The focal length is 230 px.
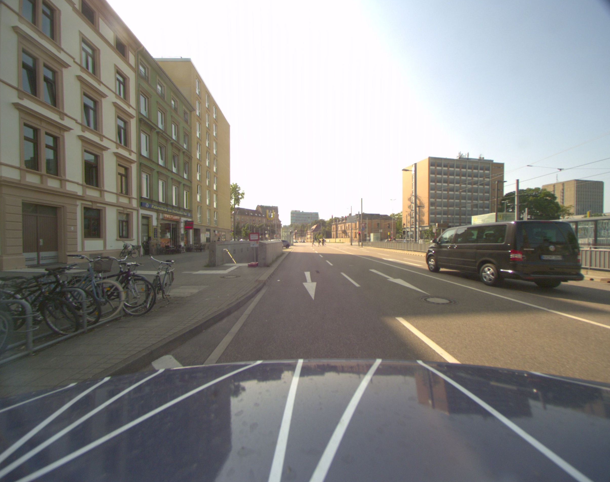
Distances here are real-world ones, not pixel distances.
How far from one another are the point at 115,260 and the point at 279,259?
11336mm

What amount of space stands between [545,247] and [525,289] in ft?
3.66

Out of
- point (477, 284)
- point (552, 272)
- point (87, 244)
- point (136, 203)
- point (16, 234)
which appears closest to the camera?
point (552, 272)

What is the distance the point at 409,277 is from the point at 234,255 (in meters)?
10.8

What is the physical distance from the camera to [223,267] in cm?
1253

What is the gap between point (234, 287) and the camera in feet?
25.3

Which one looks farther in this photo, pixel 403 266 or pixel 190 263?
pixel 190 263

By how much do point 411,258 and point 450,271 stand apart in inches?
374

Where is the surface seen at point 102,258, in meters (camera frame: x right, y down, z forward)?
(-13.24, 1.14, 14.82)

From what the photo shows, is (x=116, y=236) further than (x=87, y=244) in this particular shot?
Yes

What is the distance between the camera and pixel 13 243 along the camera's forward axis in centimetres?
1007

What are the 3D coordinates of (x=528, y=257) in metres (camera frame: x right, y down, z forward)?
(5.49, 0.40, 5.80)

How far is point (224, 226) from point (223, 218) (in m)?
1.44

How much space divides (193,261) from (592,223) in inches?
1183

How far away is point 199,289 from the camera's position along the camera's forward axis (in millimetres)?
7368

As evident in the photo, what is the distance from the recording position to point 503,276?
6543 mm

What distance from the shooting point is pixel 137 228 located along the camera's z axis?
18.1 metres

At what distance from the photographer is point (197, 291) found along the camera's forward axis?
7128mm

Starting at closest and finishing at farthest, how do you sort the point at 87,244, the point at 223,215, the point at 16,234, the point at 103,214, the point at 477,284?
the point at 477,284
the point at 16,234
the point at 87,244
the point at 103,214
the point at 223,215

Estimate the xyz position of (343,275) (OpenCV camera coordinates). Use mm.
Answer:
(1720, 1536, 10391)

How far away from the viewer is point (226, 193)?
131 ft

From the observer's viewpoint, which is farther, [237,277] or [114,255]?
[114,255]

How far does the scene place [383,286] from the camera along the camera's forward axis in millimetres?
7738
